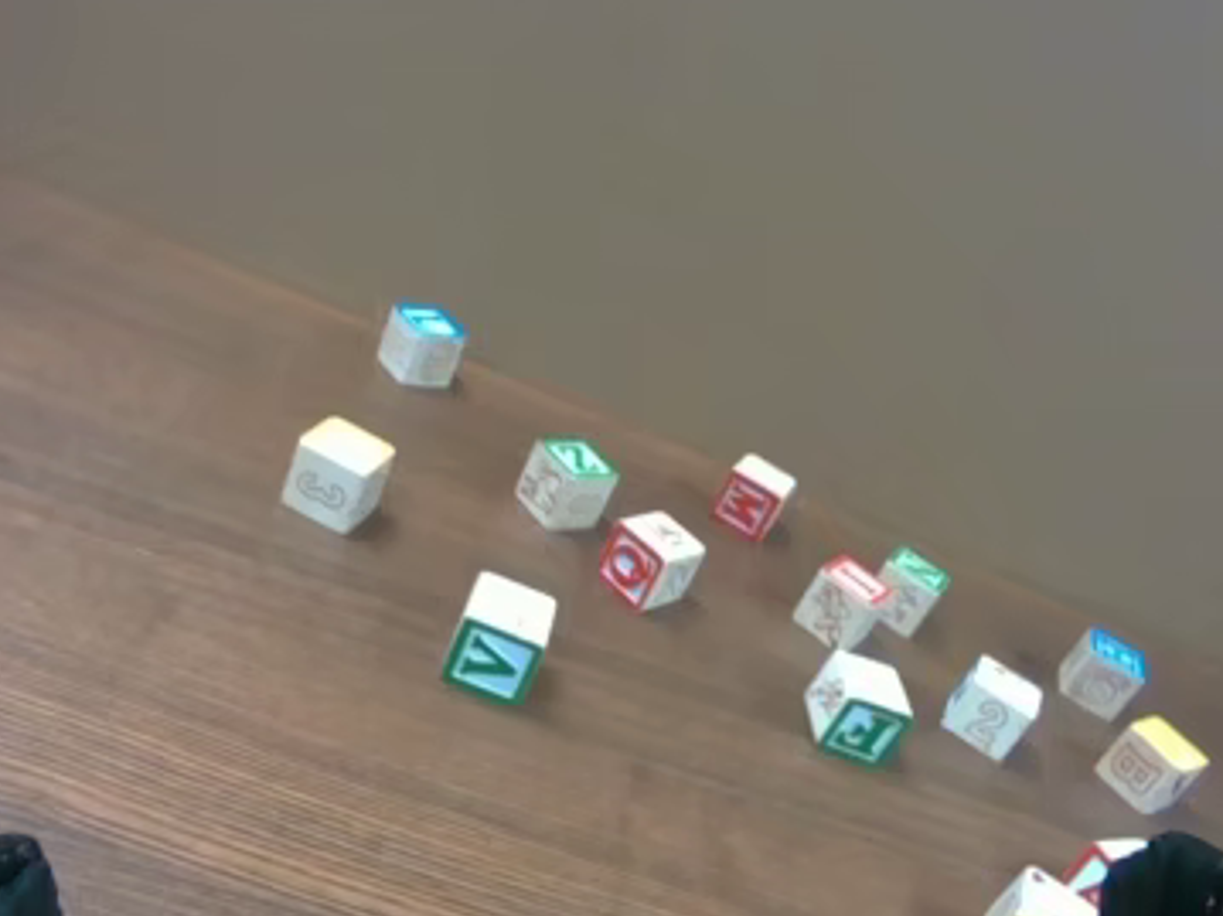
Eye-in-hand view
Question: With y measured downward from the top of the image, whose center has the higher y number, the cream cube at pixel (338,471) or the green-and-white cube at pixel (853,699)?
a. the cream cube
b. the green-and-white cube
Answer: b

Question: Suppose the image is cut down the middle and the two halves trade places. Would the green-and-white cube at pixel (853,699) then sit in the left-hand half?
a. no
b. yes
Answer: b

Question: If the arm is centered on the cream cube at pixel (338,471) and needs to be centered on the green-and-white cube at pixel (853,699), does it move left or right in the camera view?
a. right
b. left
Answer: a

